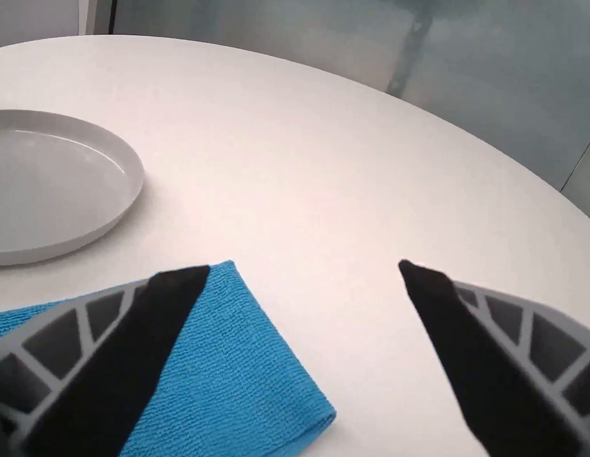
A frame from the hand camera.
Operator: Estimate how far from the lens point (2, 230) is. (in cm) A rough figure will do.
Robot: It's 25 centimetres away.
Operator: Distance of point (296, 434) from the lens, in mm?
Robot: Depth: 196 millimetres.
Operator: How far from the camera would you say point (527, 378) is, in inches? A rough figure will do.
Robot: Around 3 inches.
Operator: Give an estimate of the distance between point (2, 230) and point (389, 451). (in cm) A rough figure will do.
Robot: ~27 centimetres
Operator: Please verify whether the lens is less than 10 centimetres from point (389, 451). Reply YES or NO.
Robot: NO
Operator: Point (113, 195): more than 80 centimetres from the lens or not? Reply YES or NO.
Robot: NO
